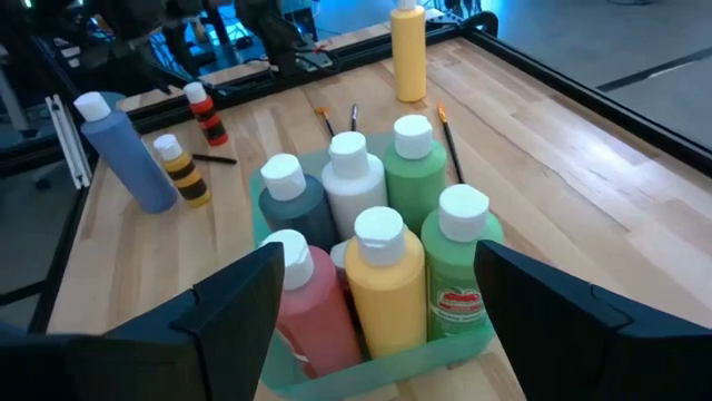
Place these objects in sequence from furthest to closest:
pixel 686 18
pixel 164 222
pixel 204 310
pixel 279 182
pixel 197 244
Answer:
1. pixel 686 18
2. pixel 164 222
3. pixel 197 244
4. pixel 279 182
5. pixel 204 310

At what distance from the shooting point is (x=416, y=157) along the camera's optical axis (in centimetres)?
26.8

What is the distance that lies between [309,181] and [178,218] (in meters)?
0.29

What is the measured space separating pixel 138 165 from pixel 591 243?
51.3 centimetres

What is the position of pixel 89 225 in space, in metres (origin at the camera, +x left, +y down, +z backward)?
(0.364, 0.038, -0.494)

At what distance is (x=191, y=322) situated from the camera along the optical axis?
6.0 cm

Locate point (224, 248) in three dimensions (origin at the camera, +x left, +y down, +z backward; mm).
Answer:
(153, 60, -427)

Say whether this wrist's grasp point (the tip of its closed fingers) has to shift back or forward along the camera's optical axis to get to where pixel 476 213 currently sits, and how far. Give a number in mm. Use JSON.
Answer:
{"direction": "forward", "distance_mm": 87}

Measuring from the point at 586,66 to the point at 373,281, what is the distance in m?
2.56

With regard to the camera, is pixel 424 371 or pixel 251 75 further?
pixel 251 75

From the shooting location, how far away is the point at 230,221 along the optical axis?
45.8 centimetres

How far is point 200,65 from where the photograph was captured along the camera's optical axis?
8.575ft

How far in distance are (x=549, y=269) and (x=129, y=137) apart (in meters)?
0.46

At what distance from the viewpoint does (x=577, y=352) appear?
0.07 m

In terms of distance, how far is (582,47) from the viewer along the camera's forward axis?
7.688ft

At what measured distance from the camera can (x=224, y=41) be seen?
2.73m

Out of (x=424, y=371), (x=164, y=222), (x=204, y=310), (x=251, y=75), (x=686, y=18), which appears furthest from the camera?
(x=686, y=18)

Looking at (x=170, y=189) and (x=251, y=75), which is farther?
(x=251, y=75)

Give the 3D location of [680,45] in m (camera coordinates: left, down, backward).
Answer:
(-1.971, -0.920, -2.174)

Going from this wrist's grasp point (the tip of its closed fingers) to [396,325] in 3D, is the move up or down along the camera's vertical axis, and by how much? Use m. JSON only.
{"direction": "down", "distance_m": 0.064}

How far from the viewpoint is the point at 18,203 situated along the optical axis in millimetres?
2058

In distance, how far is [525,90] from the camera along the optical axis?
0.57 metres

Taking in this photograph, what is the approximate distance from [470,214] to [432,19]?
703mm

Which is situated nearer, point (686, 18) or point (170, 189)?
point (170, 189)

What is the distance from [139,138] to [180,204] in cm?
10.2

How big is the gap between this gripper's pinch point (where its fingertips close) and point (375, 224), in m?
0.09

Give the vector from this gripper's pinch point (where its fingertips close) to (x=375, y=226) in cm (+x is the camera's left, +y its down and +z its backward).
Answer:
(-0.1, -0.3, -9.0)
